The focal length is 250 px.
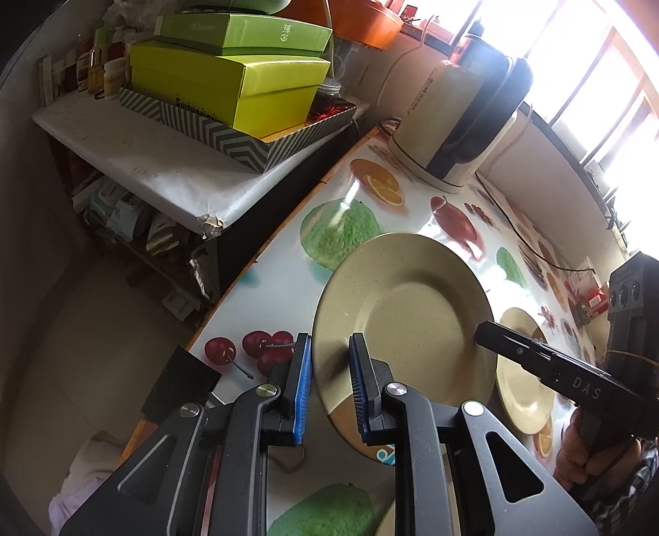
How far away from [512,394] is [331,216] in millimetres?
254

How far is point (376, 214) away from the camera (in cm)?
24.7

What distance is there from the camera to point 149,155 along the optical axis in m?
0.196

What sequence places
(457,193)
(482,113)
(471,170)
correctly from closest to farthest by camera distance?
(482,113) < (471,170) < (457,193)

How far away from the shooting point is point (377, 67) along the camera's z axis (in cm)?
39.5

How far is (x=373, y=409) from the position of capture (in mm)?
73

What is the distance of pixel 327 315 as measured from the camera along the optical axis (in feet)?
0.409

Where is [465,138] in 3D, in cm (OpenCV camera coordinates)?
(15.2, -15.2, 21.8)

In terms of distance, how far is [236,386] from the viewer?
0.131 meters

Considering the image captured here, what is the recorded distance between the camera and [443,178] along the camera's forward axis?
319 mm

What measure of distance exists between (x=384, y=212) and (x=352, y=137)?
0.247 meters

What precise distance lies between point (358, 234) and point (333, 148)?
207 millimetres

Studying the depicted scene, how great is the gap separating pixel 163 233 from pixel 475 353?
48.5 cm

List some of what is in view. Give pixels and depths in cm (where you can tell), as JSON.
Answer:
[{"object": "cream kettle", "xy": [466, 124]}, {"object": "beige speckled plate", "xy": [404, 322], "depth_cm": 14.9}, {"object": "binder clip", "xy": [288, 462], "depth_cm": 11.7}, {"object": "fruit-print table", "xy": [342, 194], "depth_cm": 24.3}]

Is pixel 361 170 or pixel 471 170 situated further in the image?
pixel 471 170

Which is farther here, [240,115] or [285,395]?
[240,115]

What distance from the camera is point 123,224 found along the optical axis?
38.0cm

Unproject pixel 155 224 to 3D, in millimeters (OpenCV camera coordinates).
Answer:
(-334, -100, 403)
